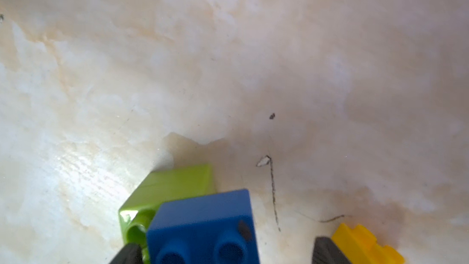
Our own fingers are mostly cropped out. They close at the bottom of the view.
To face the small blue square brick at pixel x=202, y=245 head-on, the hand should translate 0.8 centimeters to the left and 1.5 centimeters up.
From the viewpoint of this photo, the small blue square brick at pixel x=202, y=245 is 8.2 centimeters away.
